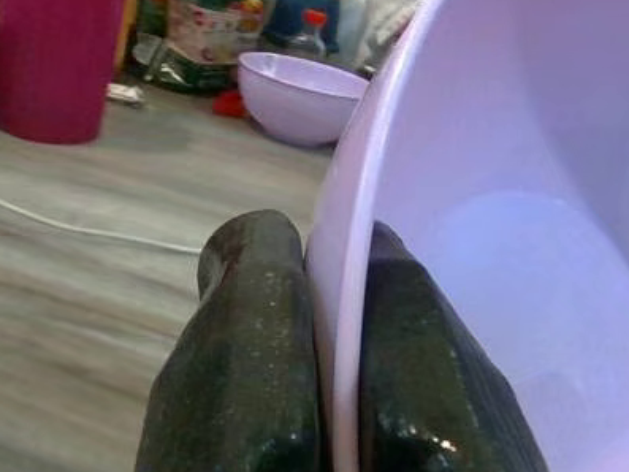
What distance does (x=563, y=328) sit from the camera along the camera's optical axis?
5.54 inches

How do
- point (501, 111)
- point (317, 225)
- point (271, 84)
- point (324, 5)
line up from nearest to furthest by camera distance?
1. point (317, 225)
2. point (501, 111)
3. point (271, 84)
4. point (324, 5)

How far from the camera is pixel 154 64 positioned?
2.161 ft

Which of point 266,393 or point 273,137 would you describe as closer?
point 266,393

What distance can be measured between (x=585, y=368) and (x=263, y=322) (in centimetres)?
10.2

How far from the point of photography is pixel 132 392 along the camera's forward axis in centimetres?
24.7

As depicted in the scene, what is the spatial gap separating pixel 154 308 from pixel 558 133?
0.711 ft

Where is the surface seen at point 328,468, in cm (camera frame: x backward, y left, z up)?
(-6.4, -0.1, -2.2)

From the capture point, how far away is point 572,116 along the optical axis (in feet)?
0.43

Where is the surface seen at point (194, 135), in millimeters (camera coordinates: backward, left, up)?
(-547, 106, 88)

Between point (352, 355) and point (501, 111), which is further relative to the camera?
point (501, 111)

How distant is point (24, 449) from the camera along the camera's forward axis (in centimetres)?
20.9

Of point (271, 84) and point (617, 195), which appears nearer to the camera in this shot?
point (617, 195)

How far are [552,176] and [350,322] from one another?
0.288 feet

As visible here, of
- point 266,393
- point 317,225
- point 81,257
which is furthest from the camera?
point 81,257

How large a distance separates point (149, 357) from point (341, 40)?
523 mm

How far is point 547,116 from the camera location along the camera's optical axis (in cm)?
13.0

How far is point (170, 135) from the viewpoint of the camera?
1.741 feet

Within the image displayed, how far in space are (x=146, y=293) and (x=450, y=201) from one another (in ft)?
0.71

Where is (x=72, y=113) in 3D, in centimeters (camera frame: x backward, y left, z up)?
(-44.6, 17.7, 9.0)

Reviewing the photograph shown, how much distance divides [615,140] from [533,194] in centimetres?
2.0

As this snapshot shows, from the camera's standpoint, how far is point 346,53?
71.0 centimetres

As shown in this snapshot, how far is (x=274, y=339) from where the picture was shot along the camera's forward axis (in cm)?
6.2
